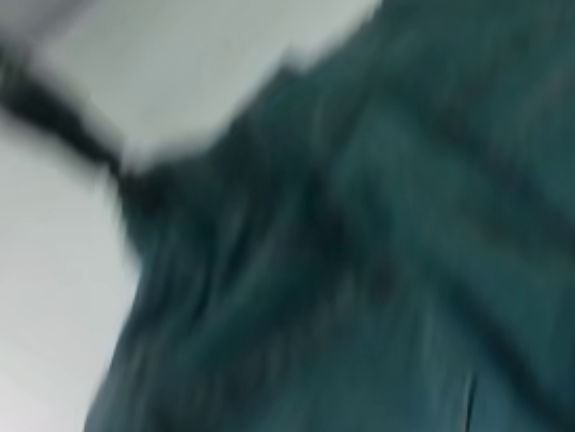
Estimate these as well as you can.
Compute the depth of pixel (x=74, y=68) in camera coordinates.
Pixel (x=74, y=68) has a depth from the camera of 0.789 m.
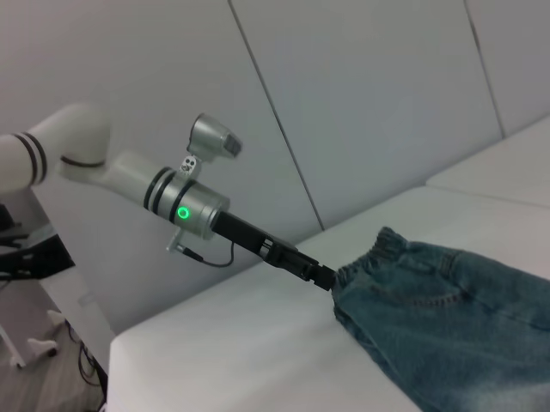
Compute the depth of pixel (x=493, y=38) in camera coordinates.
Pixel (x=493, y=38) has a depth from the camera of 0.930 m.
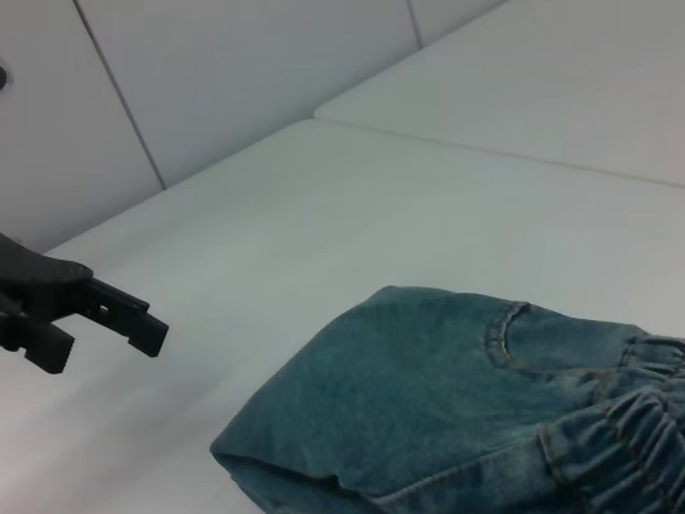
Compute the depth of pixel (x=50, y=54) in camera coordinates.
Pixel (x=50, y=54) has a depth from the camera of 0.809 m.
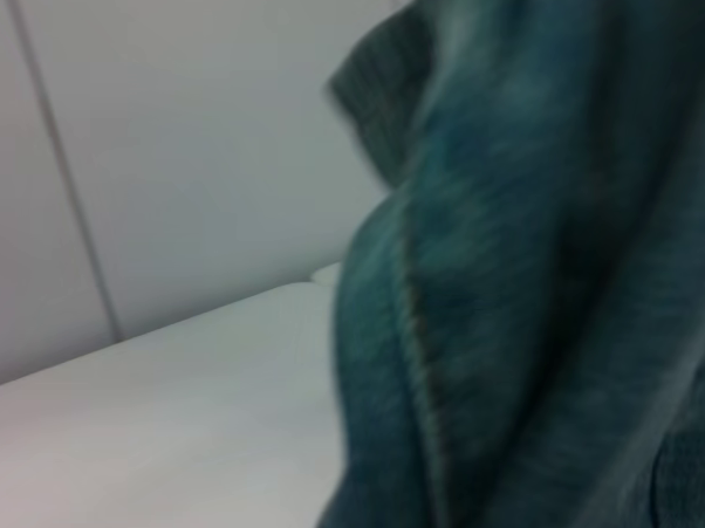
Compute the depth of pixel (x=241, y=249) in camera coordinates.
Pixel (x=241, y=249) has a depth from the camera of 0.695 m.
